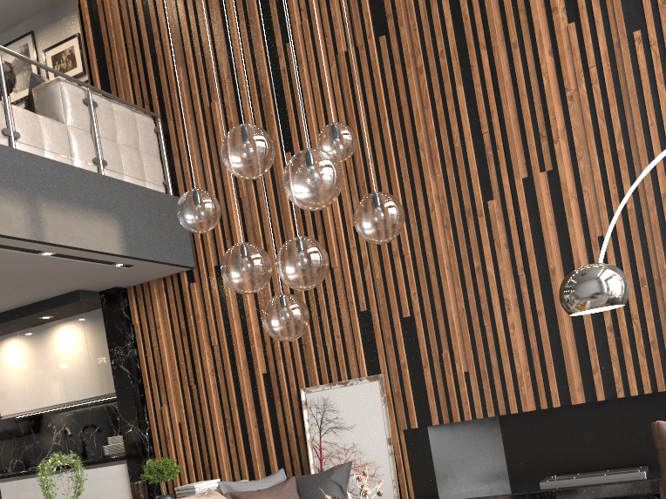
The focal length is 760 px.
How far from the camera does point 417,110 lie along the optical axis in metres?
5.91

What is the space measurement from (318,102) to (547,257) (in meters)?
2.19

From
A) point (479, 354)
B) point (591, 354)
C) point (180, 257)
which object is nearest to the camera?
point (591, 354)

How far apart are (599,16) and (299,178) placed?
3.29 m

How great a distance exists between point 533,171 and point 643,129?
729mm

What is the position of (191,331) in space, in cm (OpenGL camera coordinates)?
(-122, -70, -658)

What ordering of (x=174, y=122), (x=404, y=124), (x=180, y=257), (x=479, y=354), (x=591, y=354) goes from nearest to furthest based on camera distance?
(x=591, y=354), (x=479, y=354), (x=404, y=124), (x=180, y=257), (x=174, y=122)

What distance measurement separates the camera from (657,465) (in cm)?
527

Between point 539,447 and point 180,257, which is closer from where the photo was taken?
point 539,447

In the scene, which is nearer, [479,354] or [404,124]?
[479,354]

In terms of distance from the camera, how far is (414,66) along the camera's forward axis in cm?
599

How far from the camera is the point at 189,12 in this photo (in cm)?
694

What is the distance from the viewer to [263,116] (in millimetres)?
6525

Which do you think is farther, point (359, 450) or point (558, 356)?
point (359, 450)

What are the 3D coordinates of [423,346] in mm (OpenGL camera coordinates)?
(673, -713, -5666)

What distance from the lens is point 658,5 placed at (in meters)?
5.29

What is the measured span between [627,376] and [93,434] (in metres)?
5.20

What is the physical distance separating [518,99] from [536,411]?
2.25 meters

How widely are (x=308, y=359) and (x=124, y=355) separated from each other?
1.78 metres

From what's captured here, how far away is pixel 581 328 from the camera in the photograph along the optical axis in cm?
521

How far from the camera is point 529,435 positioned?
5.69m

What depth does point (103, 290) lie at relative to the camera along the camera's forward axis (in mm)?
6901

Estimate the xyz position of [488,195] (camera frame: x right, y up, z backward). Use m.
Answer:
(1.11, 0.37, -5.62)
